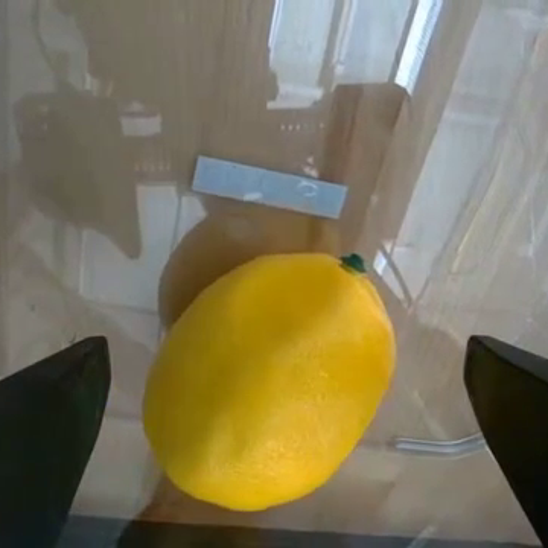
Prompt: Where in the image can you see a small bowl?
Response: not in frame

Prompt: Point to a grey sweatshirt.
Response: not in this picture

